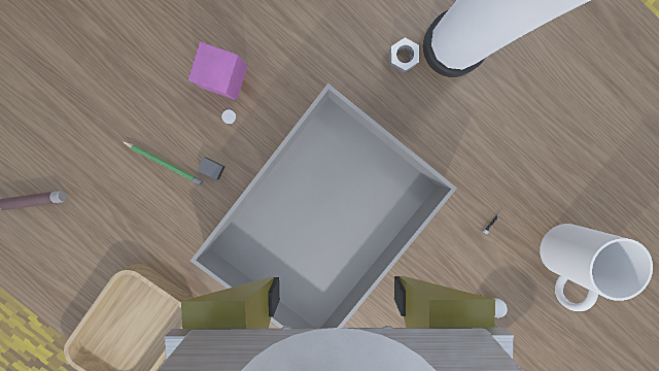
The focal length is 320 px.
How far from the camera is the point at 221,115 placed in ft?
1.519

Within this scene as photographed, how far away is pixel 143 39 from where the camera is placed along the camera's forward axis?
455 mm

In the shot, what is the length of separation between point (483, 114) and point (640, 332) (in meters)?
0.426

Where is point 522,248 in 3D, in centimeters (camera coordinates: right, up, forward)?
(29.6, -9.7, 48.5)

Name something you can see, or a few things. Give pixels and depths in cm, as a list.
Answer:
- nut (407,47): 44.9 cm
- bolt (489,226): 47.5 cm
- pencil (165,163): 46.2 cm
- bulb (499,308): 46.5 cm
- coin (229,116): 46.3 cm
- block (211,168): 45.8 cm

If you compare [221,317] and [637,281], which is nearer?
[221,317]

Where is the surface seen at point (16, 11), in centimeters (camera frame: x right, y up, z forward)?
(-44.5, 24.7, 45.0)

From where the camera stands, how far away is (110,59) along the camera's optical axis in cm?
45.7

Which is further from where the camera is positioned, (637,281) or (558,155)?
(558,155)

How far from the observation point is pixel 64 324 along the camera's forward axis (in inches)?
19.18

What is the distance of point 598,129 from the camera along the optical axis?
1.548ft

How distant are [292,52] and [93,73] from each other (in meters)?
0.291

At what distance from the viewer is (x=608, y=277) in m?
0.440

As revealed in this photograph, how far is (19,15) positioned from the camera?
45.1 cm

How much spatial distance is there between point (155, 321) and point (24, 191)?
0.274m

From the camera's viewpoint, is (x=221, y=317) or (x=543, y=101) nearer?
(x=221, y=317)

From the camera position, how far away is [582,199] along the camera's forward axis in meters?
0.480

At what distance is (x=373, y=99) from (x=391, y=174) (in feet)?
0.374
